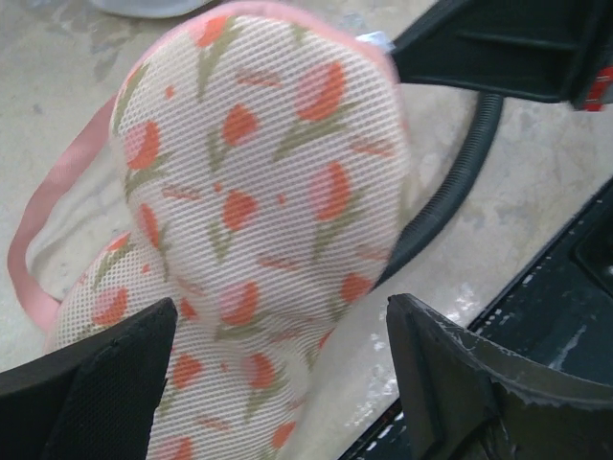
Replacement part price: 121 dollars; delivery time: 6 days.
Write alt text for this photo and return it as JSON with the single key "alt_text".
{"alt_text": "Floral mesh fabric with pink edging on a light surface, seen between two dark gripper fingers"}

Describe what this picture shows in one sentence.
A white mesh fabric item with a floral print and pink trim lies on a pale, speckled surface, with black gripper fingers in the foreground and a black ribbed tube behind it.

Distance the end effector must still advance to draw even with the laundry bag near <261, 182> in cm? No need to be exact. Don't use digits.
eight centimetres

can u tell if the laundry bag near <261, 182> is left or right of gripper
left

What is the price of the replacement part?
The replacement part costs 121 dollars.

